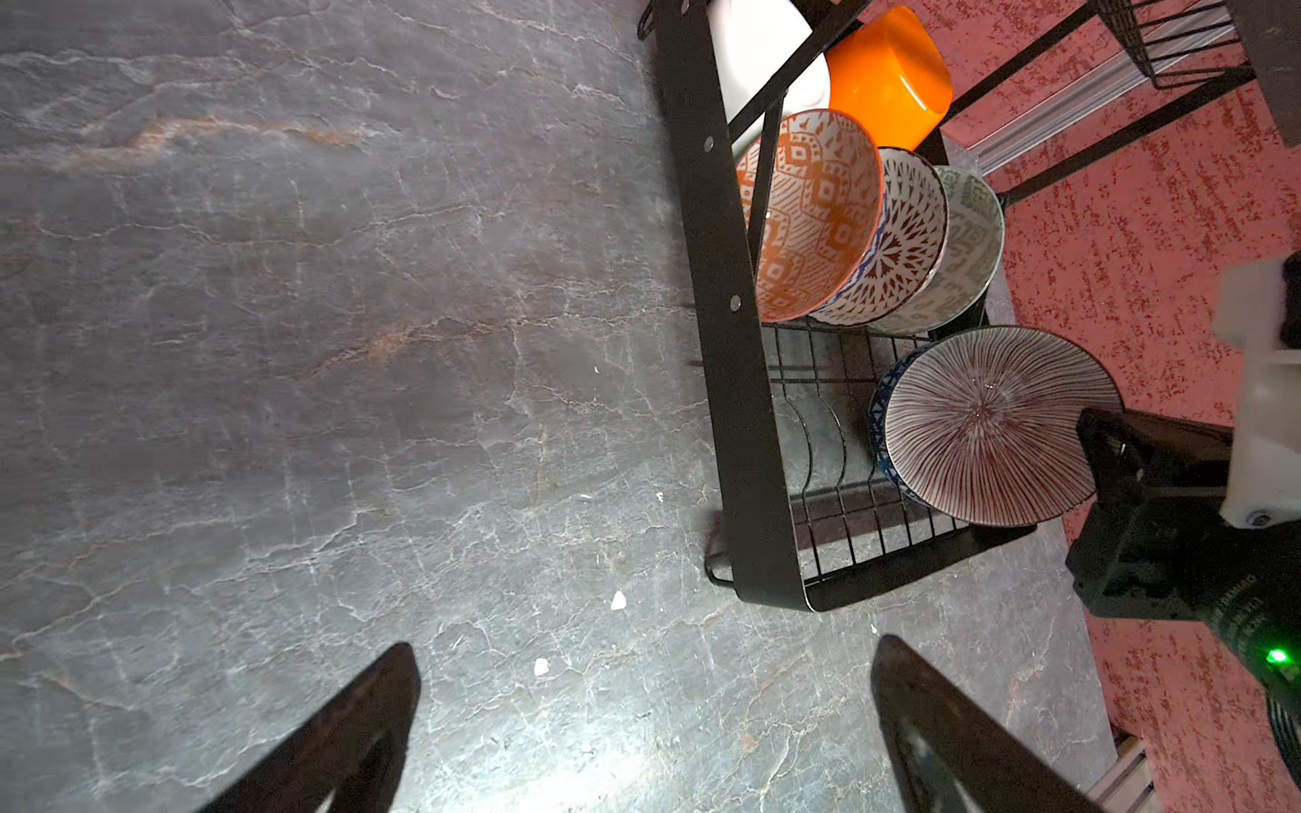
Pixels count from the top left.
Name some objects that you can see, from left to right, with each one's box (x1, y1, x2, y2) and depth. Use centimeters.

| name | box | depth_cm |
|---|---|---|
| black metal dish rack | [638, 0, 1251, 611] | 33.5 |
| white cup | [707, 0, 831, 159] | 28.4 |
| orange patterned bowl | [737, 110, 884, 322] | 30.7 |
| orange cup | [827, 7, 953, 150] | 33.2 |
| blue patterned bowl | [869, 344, 934, 502] | 30.0 |

